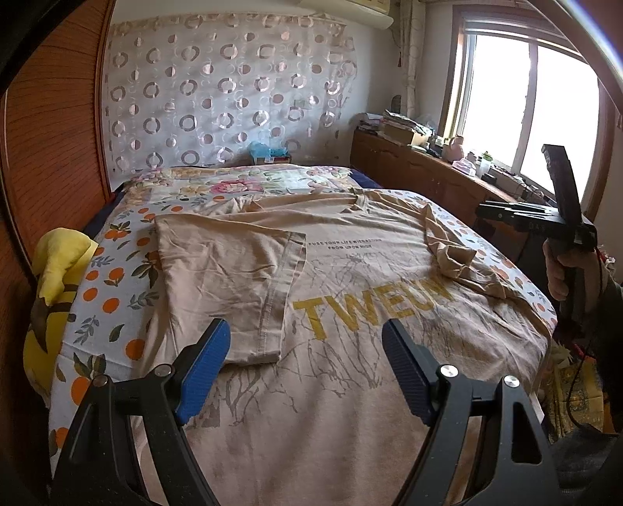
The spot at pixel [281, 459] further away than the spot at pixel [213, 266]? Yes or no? No
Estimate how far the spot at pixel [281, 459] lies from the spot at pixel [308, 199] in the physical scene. Best guess: 0.357 m.
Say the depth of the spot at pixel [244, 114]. It's about 1.675 m away.
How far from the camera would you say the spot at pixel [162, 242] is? The camera is 0.246 m from the spot at pixel [162, 242].
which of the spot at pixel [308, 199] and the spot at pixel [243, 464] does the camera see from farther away That would be the spot at pixel [308, 199].
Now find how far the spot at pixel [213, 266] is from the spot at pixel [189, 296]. That's roughly 0.048 m.
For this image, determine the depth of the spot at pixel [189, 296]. 0.198 m or so.
